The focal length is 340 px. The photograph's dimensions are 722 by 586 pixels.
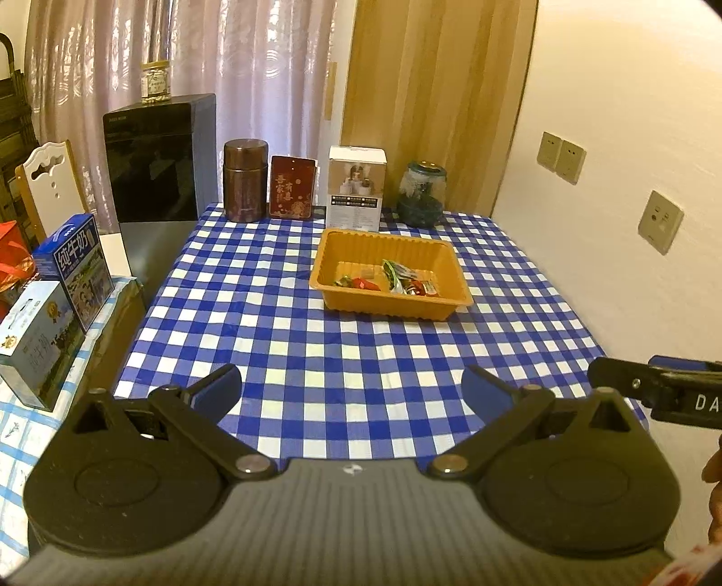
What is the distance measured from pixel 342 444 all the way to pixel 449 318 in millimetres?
317

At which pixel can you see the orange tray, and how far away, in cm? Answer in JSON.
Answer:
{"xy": [391, 301], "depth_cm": 55.2}

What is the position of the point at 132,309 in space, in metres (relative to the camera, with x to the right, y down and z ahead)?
(-0.771, 0.087, 1.002)

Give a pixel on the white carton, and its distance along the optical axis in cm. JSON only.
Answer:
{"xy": [357, 188], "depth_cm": 76.8}

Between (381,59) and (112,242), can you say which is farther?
(112,242)

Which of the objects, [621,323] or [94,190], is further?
[94,190]

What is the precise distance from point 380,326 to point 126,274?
1.019m

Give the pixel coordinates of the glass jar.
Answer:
(422,193)

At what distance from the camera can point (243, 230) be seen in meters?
0.770

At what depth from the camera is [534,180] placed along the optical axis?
0.786 m

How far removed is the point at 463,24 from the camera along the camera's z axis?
64.7 centimetres

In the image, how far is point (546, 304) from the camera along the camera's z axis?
26.00 inches

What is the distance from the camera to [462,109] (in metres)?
0.802

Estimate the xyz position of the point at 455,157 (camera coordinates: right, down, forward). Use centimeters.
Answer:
(29.8, -36.7, 89.0)

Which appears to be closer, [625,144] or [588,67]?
[625,144]

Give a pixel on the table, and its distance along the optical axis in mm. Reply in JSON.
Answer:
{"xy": [316, 361], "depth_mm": 487}

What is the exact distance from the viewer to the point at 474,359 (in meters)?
0.517

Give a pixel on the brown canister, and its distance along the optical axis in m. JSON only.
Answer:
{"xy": [245, 180], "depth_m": 0.743}

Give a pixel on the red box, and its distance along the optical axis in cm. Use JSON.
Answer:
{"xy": [292, 188], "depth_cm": 78.9}

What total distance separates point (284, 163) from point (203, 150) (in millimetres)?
406

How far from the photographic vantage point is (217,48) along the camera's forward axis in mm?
1240

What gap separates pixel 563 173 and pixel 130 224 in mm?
1289

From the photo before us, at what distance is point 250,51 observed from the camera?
128.8cm
